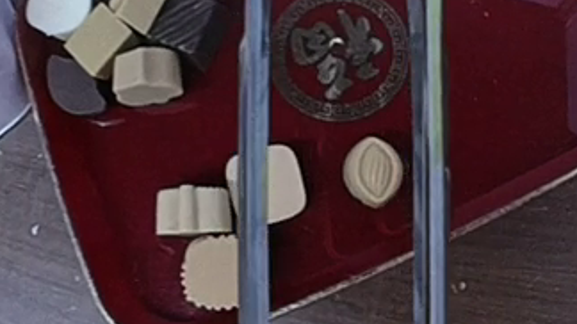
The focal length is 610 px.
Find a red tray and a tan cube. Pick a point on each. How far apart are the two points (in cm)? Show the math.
Red tray: at (561, 50), depth ≈ 23.0 cm
Tan cube: at (102, 36), depth ≈ 22.2 cm
Difference in the image plane ≈ 18.1 cm
Depth difference = 23.0 − 22.2 = 0.8 cm
Straight-line distance = √(difference in the image plane² + depth difference²) = √(18.1² + 0.8²) = 18.1 cm
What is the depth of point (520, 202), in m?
0.201
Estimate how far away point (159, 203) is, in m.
0.206
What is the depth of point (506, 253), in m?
0.216
